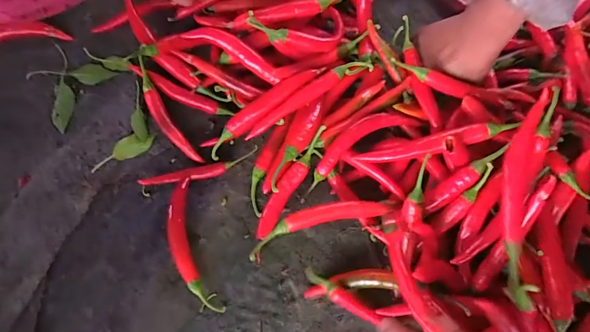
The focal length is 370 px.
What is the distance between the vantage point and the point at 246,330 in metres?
0.413

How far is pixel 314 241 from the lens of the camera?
17.34 inches

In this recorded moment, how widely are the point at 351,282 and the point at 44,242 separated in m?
0.341

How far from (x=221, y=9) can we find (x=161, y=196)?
23.6 centimetres

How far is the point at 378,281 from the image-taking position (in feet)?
1.334

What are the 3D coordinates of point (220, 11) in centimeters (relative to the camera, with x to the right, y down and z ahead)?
(-9.1, -18.8, 45.2)

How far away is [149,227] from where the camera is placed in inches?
16.76

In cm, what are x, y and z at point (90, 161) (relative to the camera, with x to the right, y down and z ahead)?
(-23.6, -0.5, 42.7)

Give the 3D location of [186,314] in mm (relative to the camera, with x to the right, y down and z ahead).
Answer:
(-119, 163, 406)

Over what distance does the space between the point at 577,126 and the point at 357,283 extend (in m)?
0.324

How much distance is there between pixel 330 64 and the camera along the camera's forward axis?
1.472ft

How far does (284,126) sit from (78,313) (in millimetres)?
302

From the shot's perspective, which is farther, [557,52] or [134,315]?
[557,52]

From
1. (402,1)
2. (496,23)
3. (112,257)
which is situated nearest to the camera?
(496,23)

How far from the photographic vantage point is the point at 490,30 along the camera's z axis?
37.8cm

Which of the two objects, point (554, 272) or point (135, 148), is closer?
point (554, 272)

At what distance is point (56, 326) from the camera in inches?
15.46

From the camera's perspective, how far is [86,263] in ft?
1.332

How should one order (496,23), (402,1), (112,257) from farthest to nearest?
(402,1)
(112,257)
(496,23)

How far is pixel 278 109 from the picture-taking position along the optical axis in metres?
0.418

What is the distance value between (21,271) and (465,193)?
1.563 ft

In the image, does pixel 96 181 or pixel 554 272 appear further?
pixel 96 181

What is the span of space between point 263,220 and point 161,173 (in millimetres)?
136
